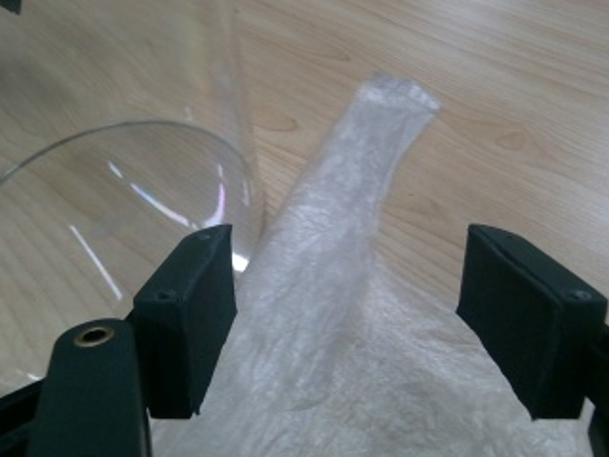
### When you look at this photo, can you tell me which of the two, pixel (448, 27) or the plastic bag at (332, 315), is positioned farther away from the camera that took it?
Pixel (448, 27)

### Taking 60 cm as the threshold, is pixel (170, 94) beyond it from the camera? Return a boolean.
False

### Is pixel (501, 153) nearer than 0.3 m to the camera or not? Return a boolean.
True

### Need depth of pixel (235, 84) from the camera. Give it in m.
0.238 m

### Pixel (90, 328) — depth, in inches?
2.6 in

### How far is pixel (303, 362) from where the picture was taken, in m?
0.143 m

